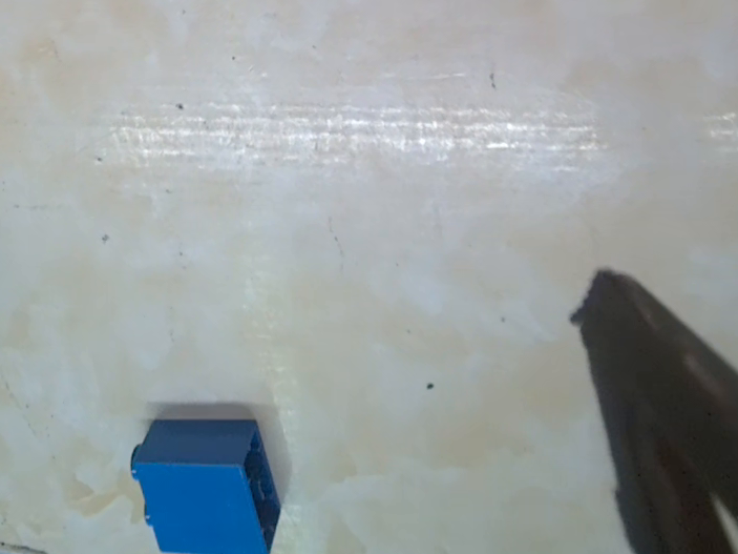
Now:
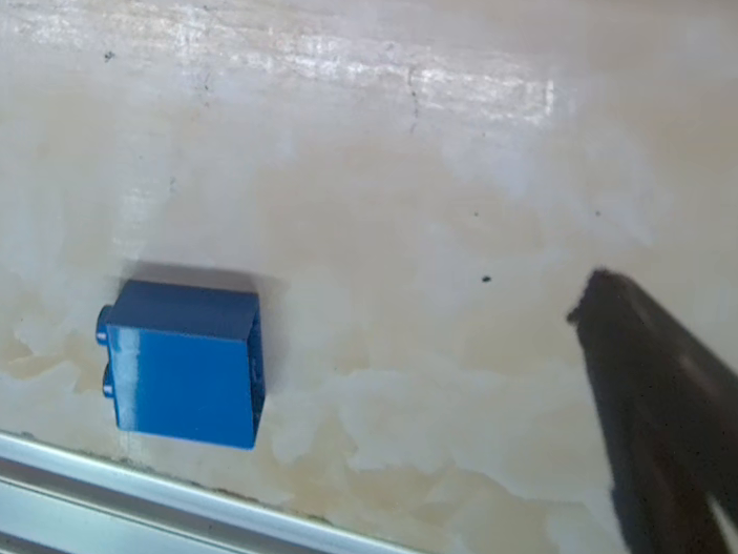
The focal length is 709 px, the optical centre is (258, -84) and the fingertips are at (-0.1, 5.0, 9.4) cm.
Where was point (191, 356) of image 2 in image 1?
[202, 480]
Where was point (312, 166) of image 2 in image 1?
[273, 306]
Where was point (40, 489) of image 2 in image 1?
out of view
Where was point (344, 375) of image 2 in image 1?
[339, 484]
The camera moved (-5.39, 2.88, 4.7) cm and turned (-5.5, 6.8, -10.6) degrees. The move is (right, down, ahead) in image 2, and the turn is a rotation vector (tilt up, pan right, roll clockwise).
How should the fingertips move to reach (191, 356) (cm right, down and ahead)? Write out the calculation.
Match in image 1: (202, 480)
Lens distortion: small
Corrected for the turn = (202, 480) rotated by (5.5, -6.8, 10.6) degrees = (30, 362)
Parallax in x = 30 - 191 = -161 px
Pixels from centre = 30 - 258 = -228 px
Depth = (focal length * move right - pixels from centre * move ahead) / parallax = (709 * (-5.39) - (-228) * 4.7) / (-161) = (-3821.51 - (-1071.6)) / (-161) = -2749.91 / (-161) = 17.1 cm
Right of the camera: about -1.6 cm
Down from the camera: about 10.0 cm
From the fingertips = (right, down, depth) - fingertips = (-1.6, 10.0, 17.1) - (-0.1, 5.0, 9.4) = (-1.5, 5.0, 7.7) cm
Between the fingers? no
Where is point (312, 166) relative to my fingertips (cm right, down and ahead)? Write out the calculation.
Match in image 1: (273, 306)
Lens distortion: small
Corrected for the turn = (273, 306) rotated by (5.5, -6.8, 10.6) degrees = (127, 214)
Parallax in x = 127 - 312 = -185 px
Pixels from centre = 127 - 258 = -131 px
Depth = (focal length * move right - pixels from centre * move ahead) / parallax = (709 * (-5.39) - (-131) * 4.7) / (-185) = (-3821.51 - (-615.7)) / (-185) = -3205.81 / (-185) = 17.3 cm
Right of the camera: about 1.3 cm
Down from the camera: about 5.7 cm
From the fingertips = (right, down, depth) - fingertips = (1.3, 5.7, 17.3) - (-0.1, 5.0, 9.4) = (1.4, 0.7, 7.9) cm
Between the fingers? no
